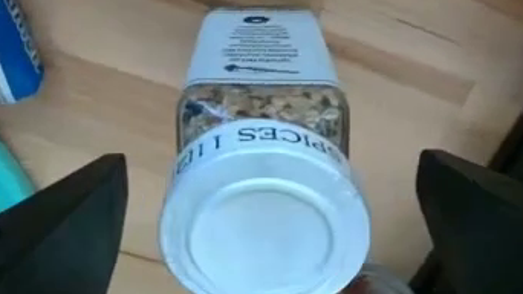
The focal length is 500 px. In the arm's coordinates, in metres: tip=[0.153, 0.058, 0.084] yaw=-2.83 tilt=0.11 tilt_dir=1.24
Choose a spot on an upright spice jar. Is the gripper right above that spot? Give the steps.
Upright spice jar: pixel (263, 187)
Spot straight below the gripper: (286, 180)
Gap right in the picture ≈ -0.005 m
Gap up in the picture ≈ 0.008 m
Picture right, in the arm's axes = (cos(yaw), sin(yaw)) = (cos(-2.83), sin(-2.83)) = (-0.952, -0.307)
Picture up, in the arm's axes = (-sin(yaw), cos(yaw)) = (0.307, -0.952)
Move = gap right × picture right + gap up × picture up = -0.005 × (-0.952, -0.307) + 0.008 × (0.307, -0.952) = (0.007, -0.006) m
New position = tip + move = (0.153, 0.058) + (0.007, -0.006) = (0.160, 0.052) m
Distance to move = √(0.007² + (-0.006)²) = 0.009 m
Lined up (within 0.02 m)? 0.009 < 0.02, so yes
